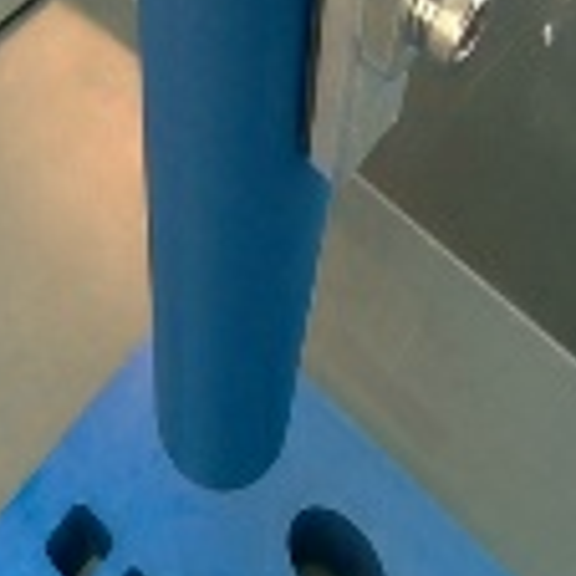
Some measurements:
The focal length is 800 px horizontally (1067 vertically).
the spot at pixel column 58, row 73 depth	51.9 cm
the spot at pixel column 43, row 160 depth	48.6 cm
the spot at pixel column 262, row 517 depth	34.7 cm
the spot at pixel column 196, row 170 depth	14.5 cm
